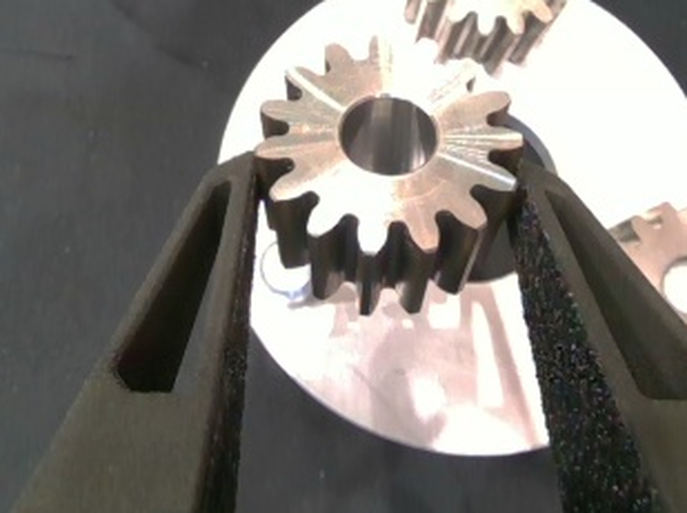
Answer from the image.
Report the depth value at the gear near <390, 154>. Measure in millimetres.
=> 119 millimetres
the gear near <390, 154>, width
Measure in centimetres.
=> 3.9 centimetres
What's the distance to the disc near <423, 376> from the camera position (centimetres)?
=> 18.7 centimetres
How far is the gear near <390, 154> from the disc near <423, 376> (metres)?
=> 0.088 metres
